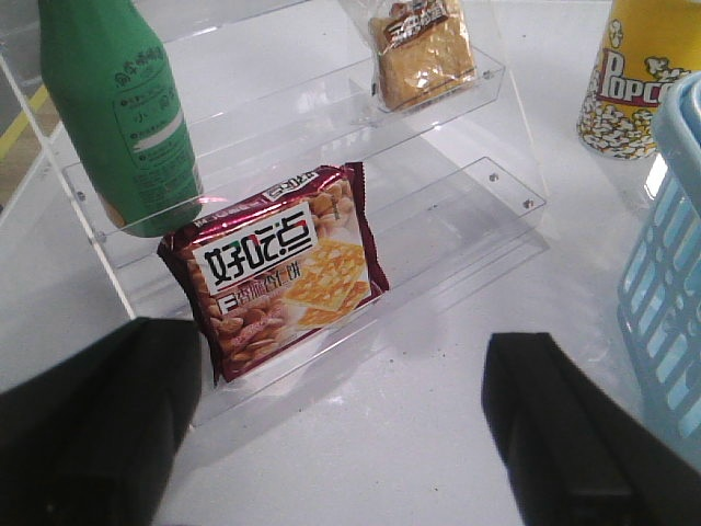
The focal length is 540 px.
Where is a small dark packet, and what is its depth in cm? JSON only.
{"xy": [271, 269], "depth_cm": 35.3}
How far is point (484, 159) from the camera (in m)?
0.57
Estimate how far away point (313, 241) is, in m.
0.36
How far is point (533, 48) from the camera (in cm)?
71.3
